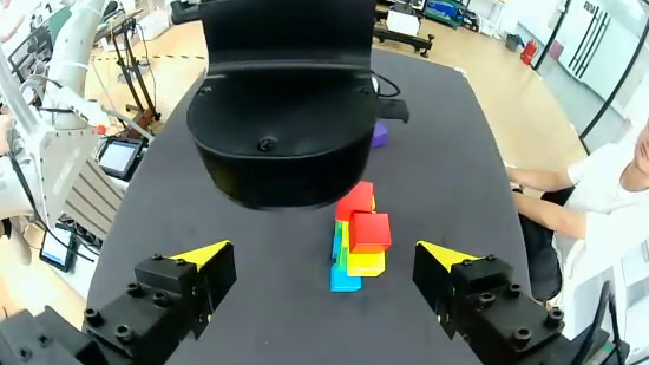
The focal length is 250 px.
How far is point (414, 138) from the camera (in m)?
0.440
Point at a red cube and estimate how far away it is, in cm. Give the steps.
Location: (368, 228)
Opposite edges: (349, 233), (389, 233)
Span in the image = 389 - 349 = 40 px
Actual span ≈ 3.4 cm
Distance from the camera = focal length * actual span / span in the image = 250 * 3.4 / 40 = 21.2 cm
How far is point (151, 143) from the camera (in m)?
0.363
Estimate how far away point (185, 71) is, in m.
1.653
